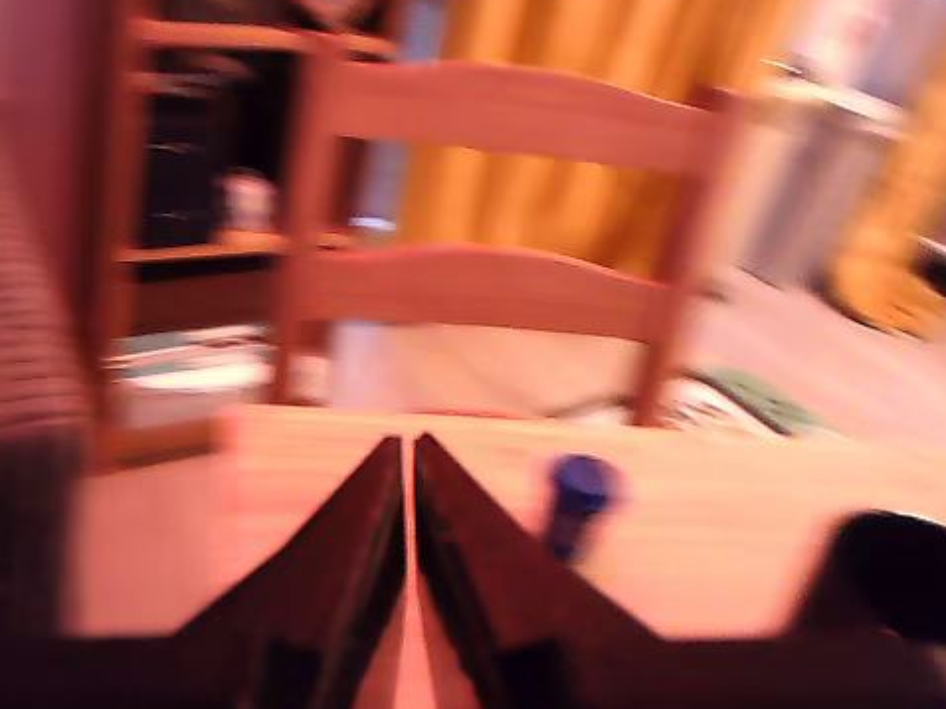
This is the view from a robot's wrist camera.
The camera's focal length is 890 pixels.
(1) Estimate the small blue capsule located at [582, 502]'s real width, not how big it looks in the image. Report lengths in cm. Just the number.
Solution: 2.5
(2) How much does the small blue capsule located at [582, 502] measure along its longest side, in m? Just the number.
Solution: 0.049
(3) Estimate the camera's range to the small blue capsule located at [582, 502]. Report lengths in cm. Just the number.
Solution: 39.2
